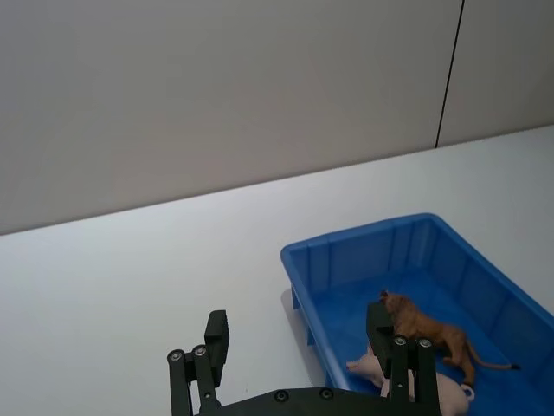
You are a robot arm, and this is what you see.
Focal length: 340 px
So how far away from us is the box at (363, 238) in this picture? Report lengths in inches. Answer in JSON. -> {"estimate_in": 13.9}
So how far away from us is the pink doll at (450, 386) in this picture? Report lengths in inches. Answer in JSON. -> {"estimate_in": 10.0}
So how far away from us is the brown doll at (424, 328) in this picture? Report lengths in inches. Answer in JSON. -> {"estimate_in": 11.7}
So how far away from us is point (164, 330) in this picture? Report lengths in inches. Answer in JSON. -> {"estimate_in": 13.8}
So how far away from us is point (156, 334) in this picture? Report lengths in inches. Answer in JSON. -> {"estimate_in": 13.7}
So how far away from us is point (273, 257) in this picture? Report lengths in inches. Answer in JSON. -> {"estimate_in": 17.0}
